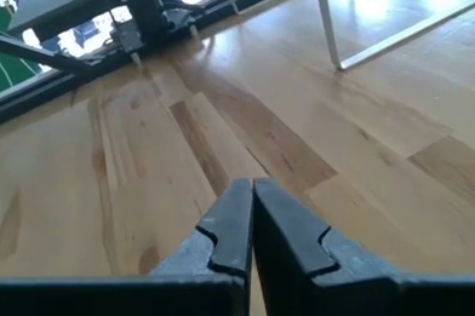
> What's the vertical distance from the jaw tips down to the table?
13.5 cm
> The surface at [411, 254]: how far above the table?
0.0 cm
